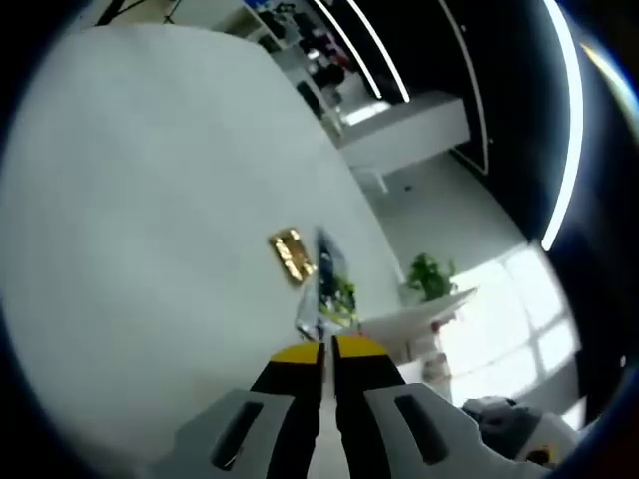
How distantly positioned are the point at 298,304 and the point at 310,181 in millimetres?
271

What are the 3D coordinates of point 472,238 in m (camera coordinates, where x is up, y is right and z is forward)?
(0.014, 2.035, 2.402)

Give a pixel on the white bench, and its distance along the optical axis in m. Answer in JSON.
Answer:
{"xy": [150, 200], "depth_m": 0.103}

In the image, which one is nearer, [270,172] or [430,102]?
[270,172]

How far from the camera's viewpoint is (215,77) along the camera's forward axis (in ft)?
0.707

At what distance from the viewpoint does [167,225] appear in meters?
0.112

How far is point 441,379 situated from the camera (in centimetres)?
90.4

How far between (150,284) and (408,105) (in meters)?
3.446

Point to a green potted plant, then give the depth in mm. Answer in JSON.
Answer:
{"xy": [429, 274], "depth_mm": 988}

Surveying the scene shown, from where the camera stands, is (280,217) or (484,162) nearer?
(280,217)

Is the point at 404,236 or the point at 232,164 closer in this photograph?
the point at 232,164

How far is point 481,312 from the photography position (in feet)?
6.123

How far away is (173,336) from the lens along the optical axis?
8.8cm

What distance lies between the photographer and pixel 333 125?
229.7cm

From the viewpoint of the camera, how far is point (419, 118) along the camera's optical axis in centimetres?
235.6

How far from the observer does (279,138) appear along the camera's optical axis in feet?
1.172

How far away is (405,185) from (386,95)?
227.7 centimetres

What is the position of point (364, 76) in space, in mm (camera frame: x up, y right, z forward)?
(3477, 871, 3510)

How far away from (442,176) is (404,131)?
48.07 inches
